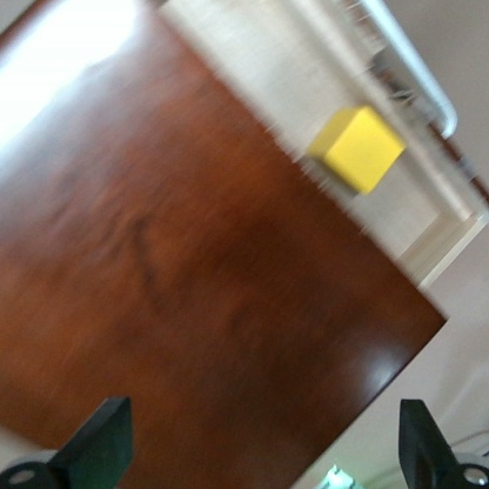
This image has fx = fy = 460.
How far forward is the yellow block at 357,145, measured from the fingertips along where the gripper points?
21.4 centimeters
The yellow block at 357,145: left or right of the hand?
right
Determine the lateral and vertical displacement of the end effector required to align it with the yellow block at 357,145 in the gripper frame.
right: 6.0 centimeters, then up: 11.9 centimeters
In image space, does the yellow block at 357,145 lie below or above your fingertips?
above
